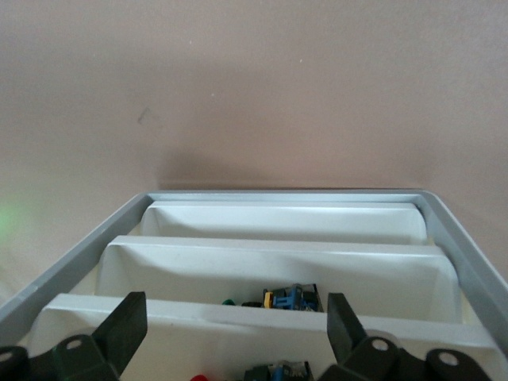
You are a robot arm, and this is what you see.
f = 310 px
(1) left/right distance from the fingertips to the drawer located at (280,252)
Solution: right 0.028 m
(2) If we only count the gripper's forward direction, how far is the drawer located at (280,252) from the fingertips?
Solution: approximately 0.061 m
